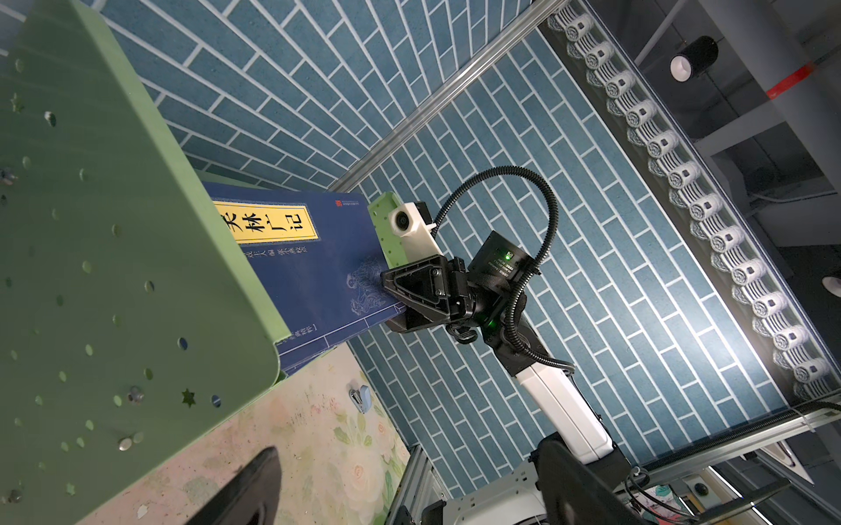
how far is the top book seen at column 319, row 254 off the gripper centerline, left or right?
left by 7.8 cm
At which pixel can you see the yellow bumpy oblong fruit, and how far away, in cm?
not in view
